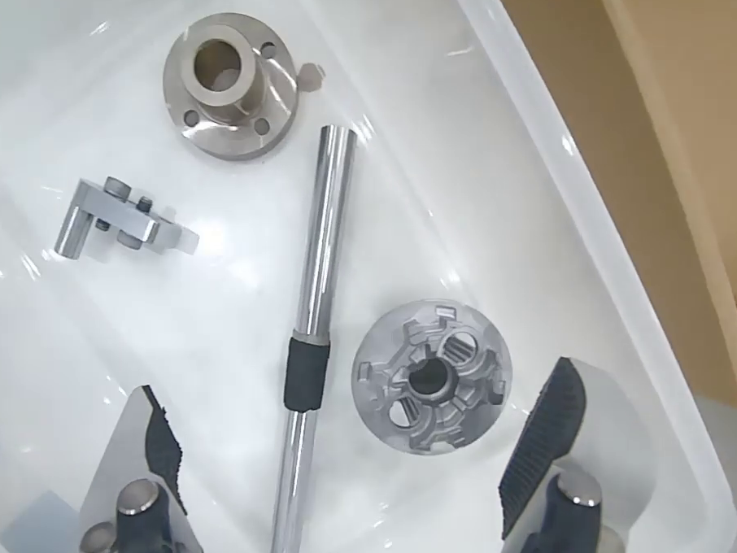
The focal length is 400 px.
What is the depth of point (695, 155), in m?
0.178
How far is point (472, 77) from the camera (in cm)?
17.8
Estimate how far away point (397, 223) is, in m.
0.187
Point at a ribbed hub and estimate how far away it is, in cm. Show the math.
Pixel: (426, 381)
Edge pixels: (431, 302), (431, 452)
Size in the image = 452 - 302 = 150 px
True size ≈ 5.8 cm
Distance from the camera = focal length * true size / size in the image = 400 * 5.8 / 150 = 15.5 cm
